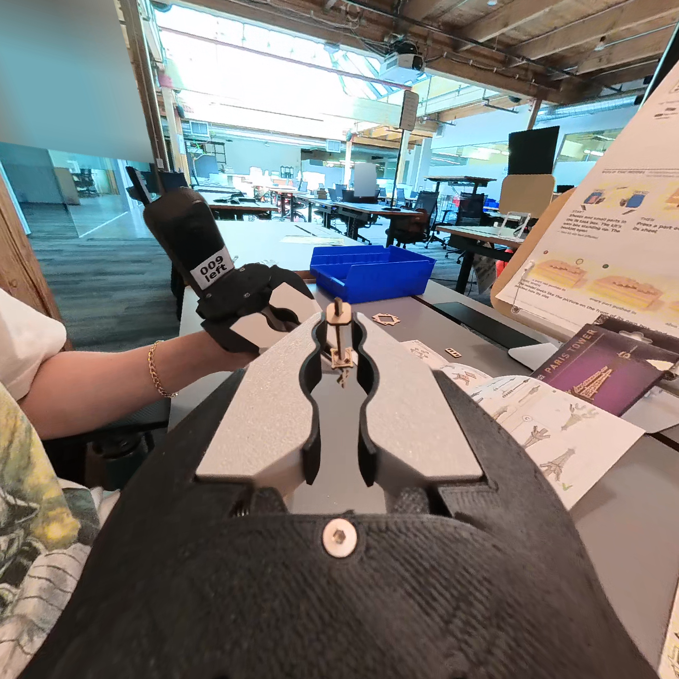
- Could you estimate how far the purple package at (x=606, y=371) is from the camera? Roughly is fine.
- 333 mm
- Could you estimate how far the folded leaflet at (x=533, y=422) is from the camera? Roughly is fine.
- 324 mm
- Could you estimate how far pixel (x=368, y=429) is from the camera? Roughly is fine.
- 74 mm
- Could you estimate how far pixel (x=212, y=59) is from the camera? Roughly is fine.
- 4805 mm
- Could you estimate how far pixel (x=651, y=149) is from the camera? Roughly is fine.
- 403 mm
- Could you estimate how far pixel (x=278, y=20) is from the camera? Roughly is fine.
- 3949 mm
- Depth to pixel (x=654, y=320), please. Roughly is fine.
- 348 mm
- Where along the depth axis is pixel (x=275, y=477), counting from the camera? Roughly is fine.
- 66 mm
